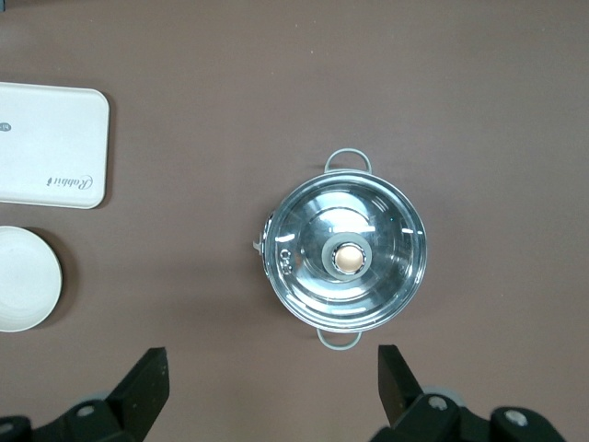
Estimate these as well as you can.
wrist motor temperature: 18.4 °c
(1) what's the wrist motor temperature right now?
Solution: 18.4 °c
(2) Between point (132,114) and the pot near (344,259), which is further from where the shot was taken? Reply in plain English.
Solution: Comparing point (132,114) and the pot near (344,259), the more distant object is point (132,114).
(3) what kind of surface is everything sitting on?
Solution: it's all on a plain brownish-grey surface.
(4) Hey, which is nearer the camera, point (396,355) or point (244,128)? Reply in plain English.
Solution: Between point (396,355) and point (244,128), the one closer to the camera is point (396,355).
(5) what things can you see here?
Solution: there's a metal pot with a glass lid, a white flat object with rounded corners, a round white dish and two black gripper fingers.
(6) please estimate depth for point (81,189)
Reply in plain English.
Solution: The camera is separated from point (81,189) by 666 millimetres.
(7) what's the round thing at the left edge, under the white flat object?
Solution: a round white dish
